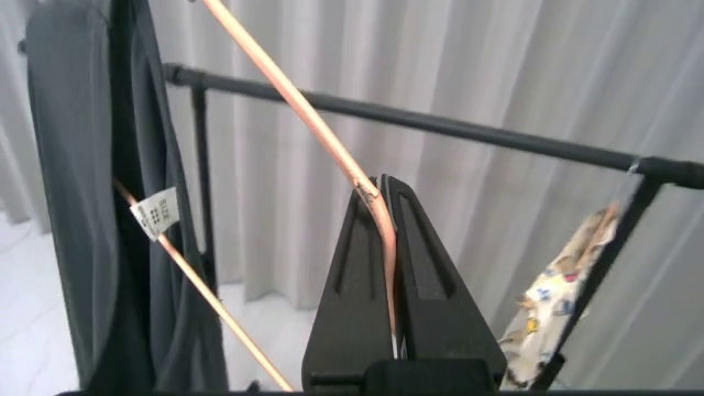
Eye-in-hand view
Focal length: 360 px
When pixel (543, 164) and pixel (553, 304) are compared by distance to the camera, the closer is pixel (553, 304).
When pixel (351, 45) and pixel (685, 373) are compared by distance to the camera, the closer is pixel (351, 45).
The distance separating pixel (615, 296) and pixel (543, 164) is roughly 54.1 centimeters.
